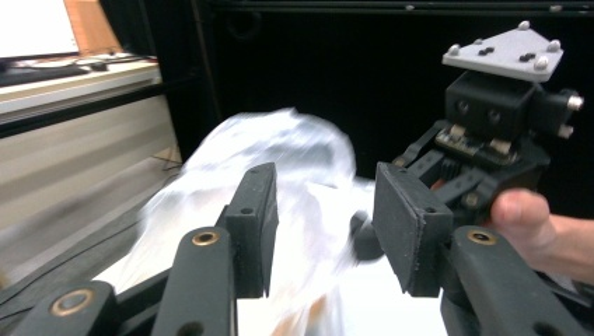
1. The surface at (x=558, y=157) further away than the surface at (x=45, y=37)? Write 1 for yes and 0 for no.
0
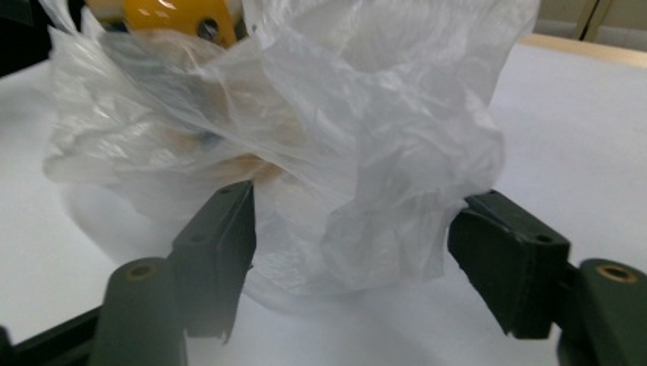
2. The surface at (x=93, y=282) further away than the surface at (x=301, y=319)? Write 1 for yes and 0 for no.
1
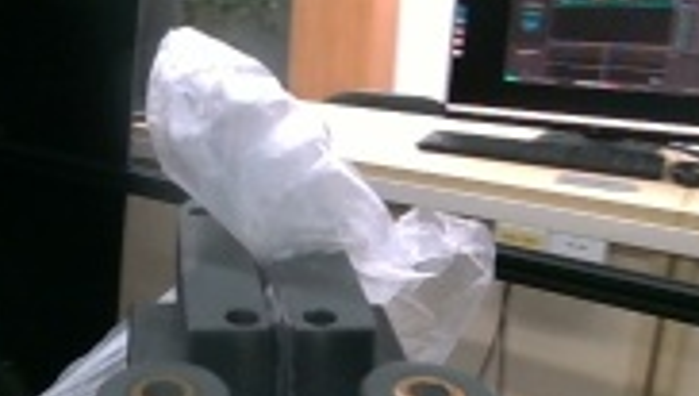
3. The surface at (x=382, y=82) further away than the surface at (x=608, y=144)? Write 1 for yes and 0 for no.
1
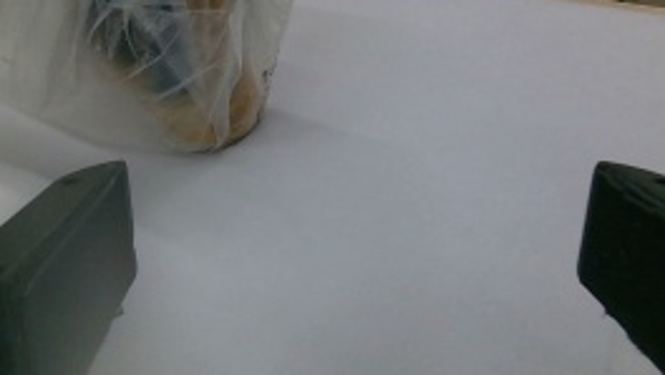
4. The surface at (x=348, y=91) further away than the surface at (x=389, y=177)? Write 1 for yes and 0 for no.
1
